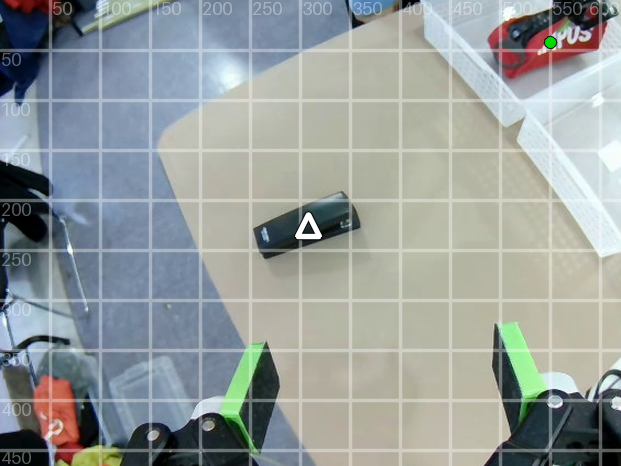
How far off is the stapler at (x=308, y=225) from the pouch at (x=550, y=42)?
16.4 inches or so.

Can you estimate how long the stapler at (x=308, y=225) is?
Around 4.5 inches long.

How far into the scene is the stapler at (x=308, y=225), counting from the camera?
It's about 16.9 inches away.

